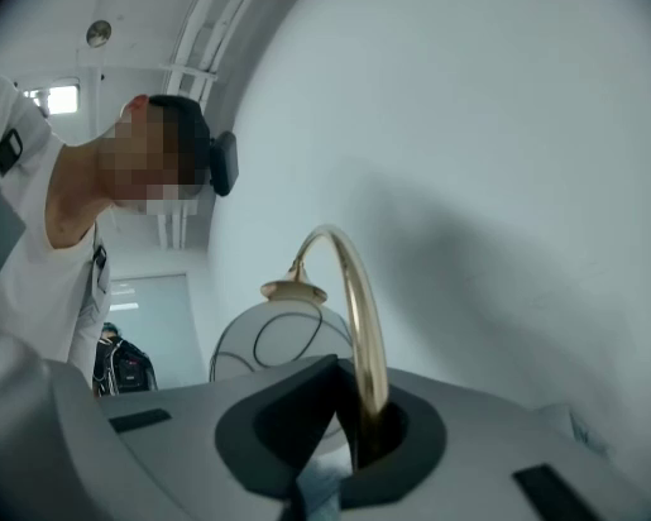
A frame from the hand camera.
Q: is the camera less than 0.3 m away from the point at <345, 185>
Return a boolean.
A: False
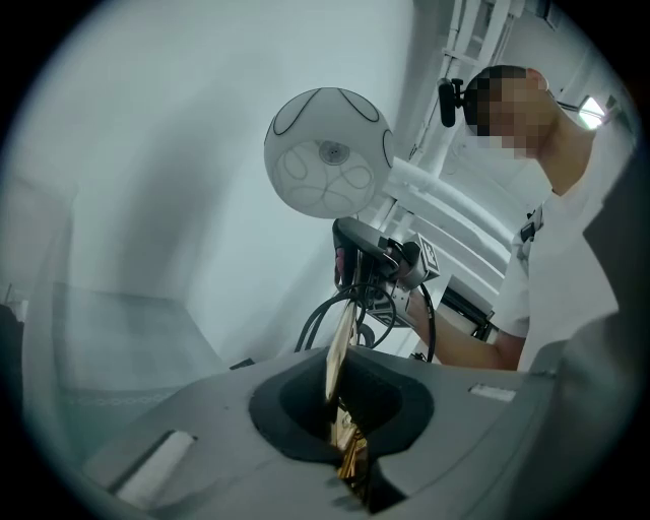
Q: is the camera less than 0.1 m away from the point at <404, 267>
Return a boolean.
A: False
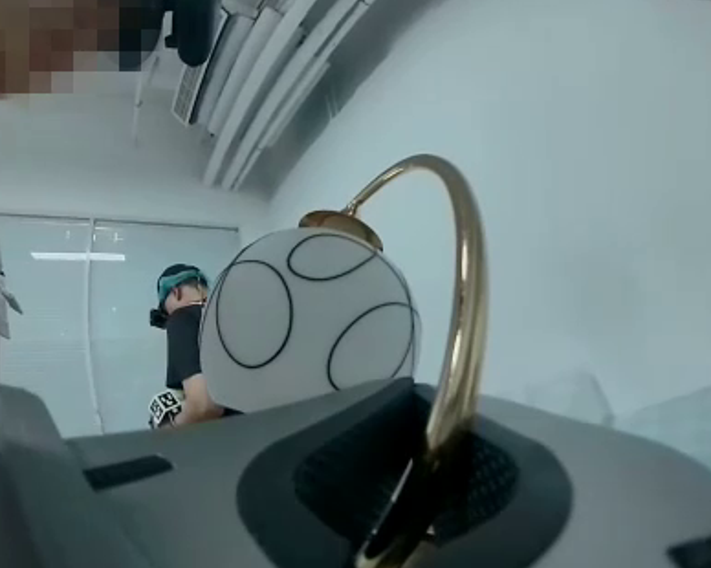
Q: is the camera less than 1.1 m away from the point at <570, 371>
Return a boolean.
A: True
